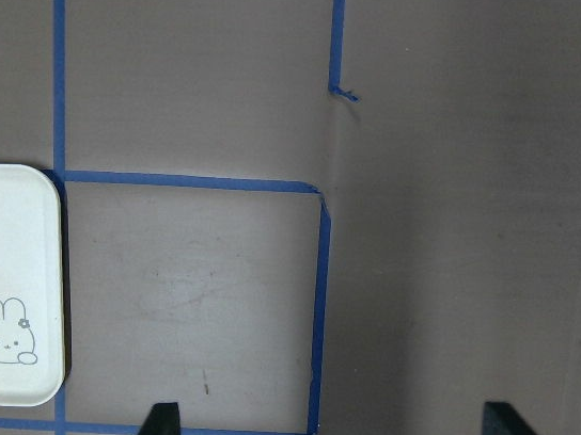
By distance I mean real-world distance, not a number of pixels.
1. How far is pixel (53, 393) away from pixel (237, 286)? Use a full sentence.
Pixel (237, 286) lies at a distance from pixel (53, 393) of about 20.0 cm.
2. How far is it from pixel (136, 42) over to pixel (269, 27)? Tell me briefly.
The straight-line distance between pixel (136, 42) and pixel (269, 27) is 11.6 cm.
3. How far are pixel (466, 333) and pixel (432, 114) from each other? Tell me briefly.
As the crow flies, pixel (466, 333) to pixel (432, 114) is 20.3 cm.
4. Estimate depth: pixel (432, 114). Tell me briefly.
Pixel (432, 114) lies at roughly 43.7 cm from the camera.
5. Estimate the distance between the camera and pixel (53, 393). Tell me briefly.
The image puts pixel (53, 393) at a depth of 45.9 cm.
6. Camera-to-pixel (269, 27) range? Tell me briefly.
Along the camera's viewing axis, pixel (269, 27) is 43.3 cm out.
7. How far into the scene is pixel (136, 42), counting from the camera? Tell me briefly.
Pixel (136, 42) has a depth from the camera of 43.6 cm.
